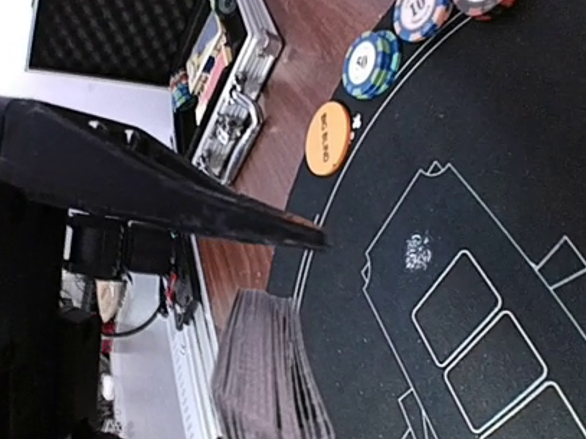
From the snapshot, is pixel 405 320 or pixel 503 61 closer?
pixel 503 61

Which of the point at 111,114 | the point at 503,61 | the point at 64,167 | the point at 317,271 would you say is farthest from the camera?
the point at 111,114

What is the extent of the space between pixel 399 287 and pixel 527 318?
78 millimetres

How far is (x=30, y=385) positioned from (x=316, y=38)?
31.3 centimetres

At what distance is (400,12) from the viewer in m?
0.247

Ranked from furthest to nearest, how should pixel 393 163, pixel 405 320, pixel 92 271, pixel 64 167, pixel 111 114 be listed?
pixel 111 114 → pixel 92 271 → pixel 393 163 → pixel 405 320 → pixel 64 167

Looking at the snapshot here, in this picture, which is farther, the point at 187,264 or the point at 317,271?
the point at 187,264

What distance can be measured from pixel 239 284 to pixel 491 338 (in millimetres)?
269

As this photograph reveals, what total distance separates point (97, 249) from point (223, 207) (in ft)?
1.457

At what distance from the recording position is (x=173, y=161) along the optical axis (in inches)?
5.50

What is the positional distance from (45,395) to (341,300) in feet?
0.589

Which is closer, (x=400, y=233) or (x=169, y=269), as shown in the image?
(x=400, y=233)

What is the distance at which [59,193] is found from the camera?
10.0 cm

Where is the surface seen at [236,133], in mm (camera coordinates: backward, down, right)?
(-447, -80, -52)

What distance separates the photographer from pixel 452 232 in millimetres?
213

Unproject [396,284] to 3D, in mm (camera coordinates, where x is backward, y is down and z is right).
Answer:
(-244, 33, 53)

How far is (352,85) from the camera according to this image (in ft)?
0.930

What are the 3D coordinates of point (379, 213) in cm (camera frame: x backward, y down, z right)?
(-26.3, -0.3, 4.7)

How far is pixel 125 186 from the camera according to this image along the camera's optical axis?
0.337ft

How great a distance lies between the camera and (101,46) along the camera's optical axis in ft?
1.850

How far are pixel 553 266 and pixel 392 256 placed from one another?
9.6cm

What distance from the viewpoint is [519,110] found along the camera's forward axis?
18.6 centimetres

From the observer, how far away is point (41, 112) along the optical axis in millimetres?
97
